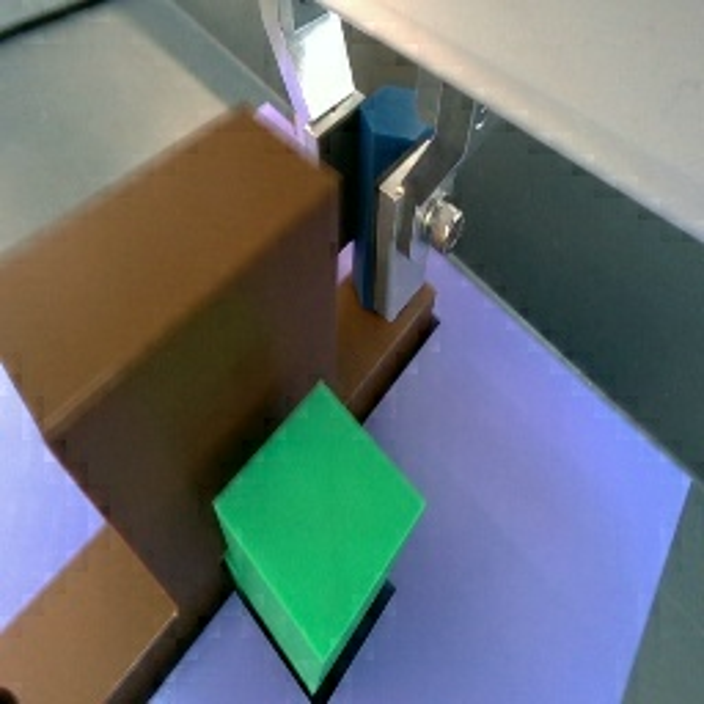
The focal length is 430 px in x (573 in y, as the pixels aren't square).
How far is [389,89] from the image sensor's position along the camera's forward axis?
0.446 ft

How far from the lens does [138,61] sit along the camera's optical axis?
1.068 feet

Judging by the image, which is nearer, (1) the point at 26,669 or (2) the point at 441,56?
(2) the point at 441,56

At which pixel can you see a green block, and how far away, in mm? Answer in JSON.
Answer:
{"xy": [320, 534], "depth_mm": 81}

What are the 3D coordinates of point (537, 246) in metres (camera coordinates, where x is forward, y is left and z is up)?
(0.238, -0.108, 0.044)

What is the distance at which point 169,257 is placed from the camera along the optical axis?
0.224 feet

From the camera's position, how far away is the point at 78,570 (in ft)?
0.370

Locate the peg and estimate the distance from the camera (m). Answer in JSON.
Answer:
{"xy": [372, 166], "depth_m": 0.129}

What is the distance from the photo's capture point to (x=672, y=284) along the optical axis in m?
0.204

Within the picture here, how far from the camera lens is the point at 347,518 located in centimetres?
8.3

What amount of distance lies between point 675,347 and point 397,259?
0.165 meters

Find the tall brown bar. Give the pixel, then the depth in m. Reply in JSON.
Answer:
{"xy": [166, 331], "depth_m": 0.062}

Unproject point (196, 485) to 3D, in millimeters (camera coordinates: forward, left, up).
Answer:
(86, 29, -20)

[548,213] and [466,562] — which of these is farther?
[548,213]

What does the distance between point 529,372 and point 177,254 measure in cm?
14.5

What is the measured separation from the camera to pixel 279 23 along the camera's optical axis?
0.375ft

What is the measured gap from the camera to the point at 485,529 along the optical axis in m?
0.141

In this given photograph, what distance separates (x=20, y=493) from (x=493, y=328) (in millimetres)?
174

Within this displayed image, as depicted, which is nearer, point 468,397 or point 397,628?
point 397,628

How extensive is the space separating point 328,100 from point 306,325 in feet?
0.208
